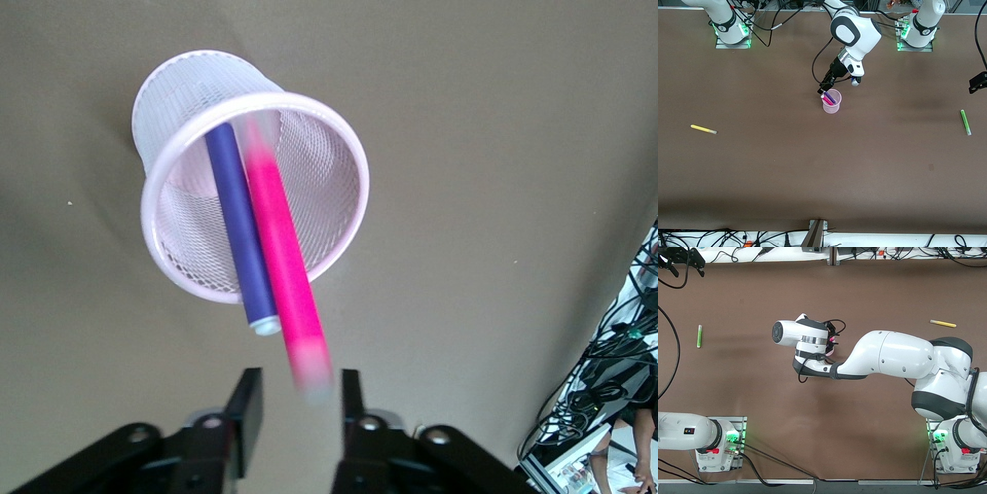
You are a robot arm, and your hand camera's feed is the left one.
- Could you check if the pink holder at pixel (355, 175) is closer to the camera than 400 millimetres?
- yes
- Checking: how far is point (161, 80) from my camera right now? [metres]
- It's about 0.185 metres away.
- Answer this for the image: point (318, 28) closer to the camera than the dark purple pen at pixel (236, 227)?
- no
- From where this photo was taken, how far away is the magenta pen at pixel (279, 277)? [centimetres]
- Somewhere near 15.1 centimetres.
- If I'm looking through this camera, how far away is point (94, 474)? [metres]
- Around 0.094 metres.
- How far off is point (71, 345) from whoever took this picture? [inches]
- 10.1 inches from the camera.
